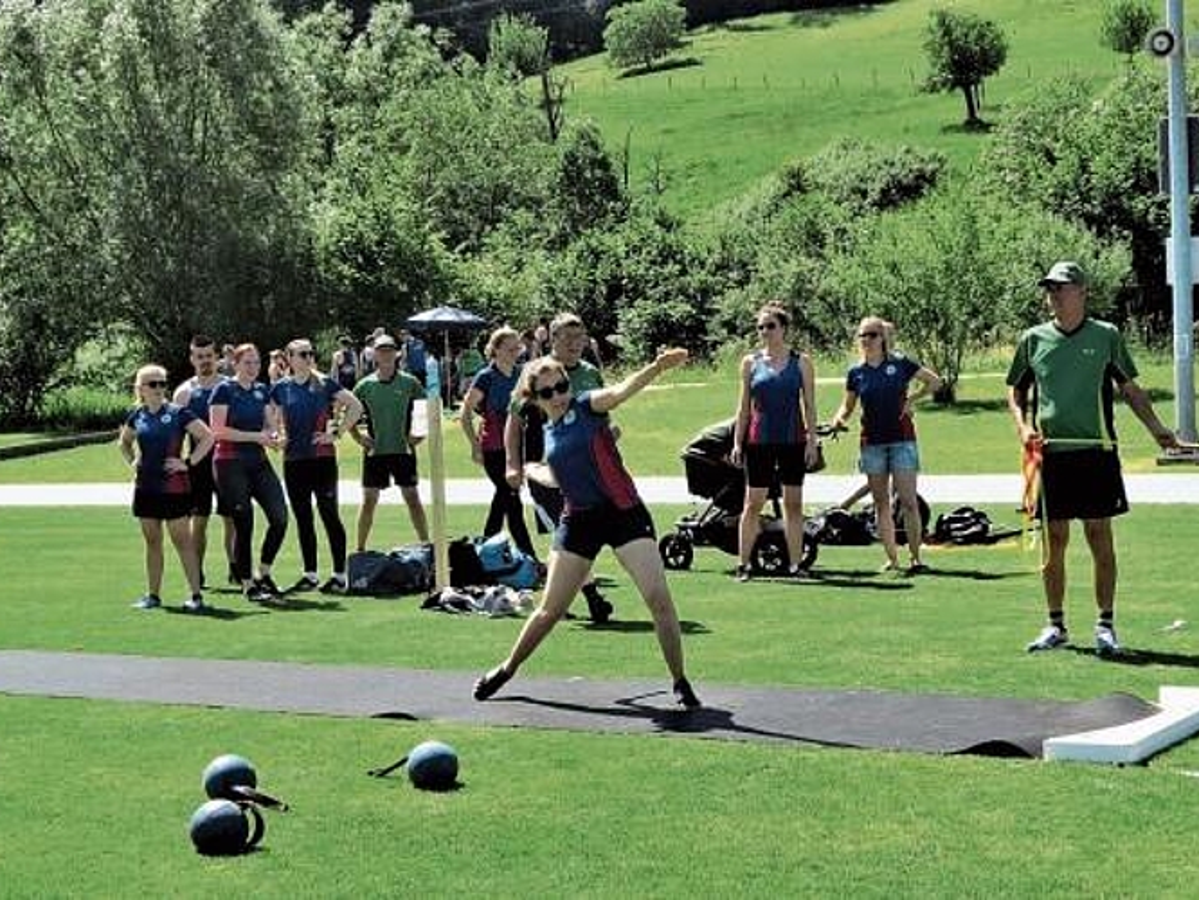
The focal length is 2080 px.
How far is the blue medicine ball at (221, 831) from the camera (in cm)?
802.3
